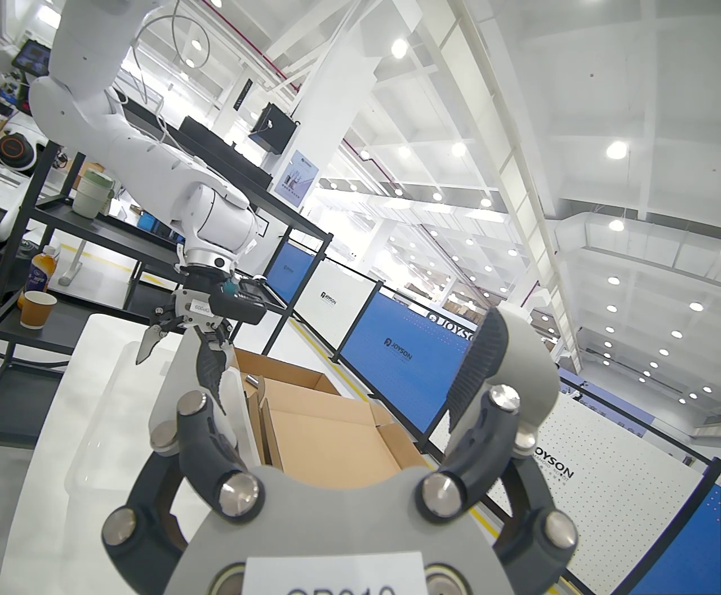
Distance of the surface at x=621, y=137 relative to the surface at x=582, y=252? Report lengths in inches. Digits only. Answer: 89.4
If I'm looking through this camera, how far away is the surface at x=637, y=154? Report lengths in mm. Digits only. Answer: 2877
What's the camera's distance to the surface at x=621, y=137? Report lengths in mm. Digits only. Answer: 2835
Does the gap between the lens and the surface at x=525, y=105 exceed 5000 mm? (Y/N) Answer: N
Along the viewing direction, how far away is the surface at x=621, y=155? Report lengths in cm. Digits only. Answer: 300.2
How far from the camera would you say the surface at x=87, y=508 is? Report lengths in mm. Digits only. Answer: 259
